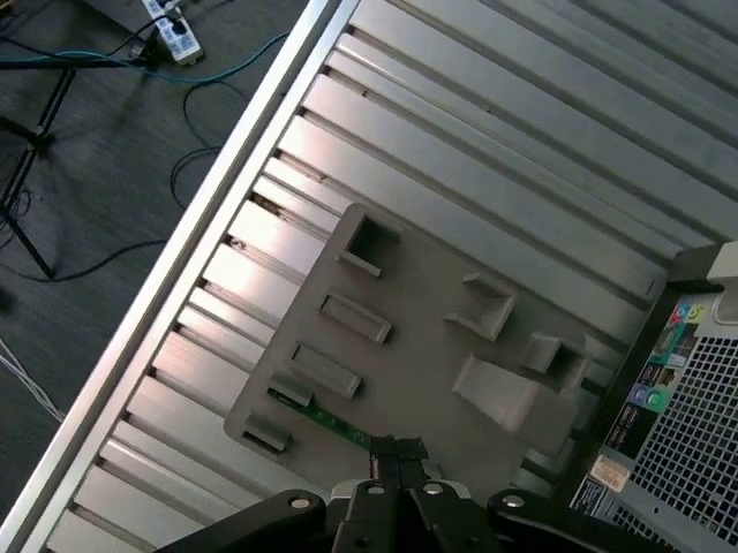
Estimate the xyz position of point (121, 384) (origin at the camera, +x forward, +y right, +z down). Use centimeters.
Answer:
(35.4, -19.1, 7.9)

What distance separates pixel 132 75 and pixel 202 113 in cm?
21.0

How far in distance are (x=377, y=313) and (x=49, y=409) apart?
118.7 centimetres

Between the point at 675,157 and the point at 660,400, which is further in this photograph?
the point at 675,157

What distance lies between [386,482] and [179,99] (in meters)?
1.300

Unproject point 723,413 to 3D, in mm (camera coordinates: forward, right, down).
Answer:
(264, 209, 76)

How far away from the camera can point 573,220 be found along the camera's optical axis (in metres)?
0.370

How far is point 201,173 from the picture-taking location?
46.83 inches

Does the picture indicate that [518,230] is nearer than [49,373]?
Yes

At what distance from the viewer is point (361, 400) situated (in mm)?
352

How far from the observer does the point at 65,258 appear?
117.1cm

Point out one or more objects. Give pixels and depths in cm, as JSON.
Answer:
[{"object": "ram", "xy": [329, 421], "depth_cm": 33.4}]

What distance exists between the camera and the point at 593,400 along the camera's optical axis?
36.4cm

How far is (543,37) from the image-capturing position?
1.230ft

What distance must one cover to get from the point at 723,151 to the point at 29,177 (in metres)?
1.431

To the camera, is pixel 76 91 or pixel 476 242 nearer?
pixel 476 242

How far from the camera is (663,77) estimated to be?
0.377m

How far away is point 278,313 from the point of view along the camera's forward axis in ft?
1.180
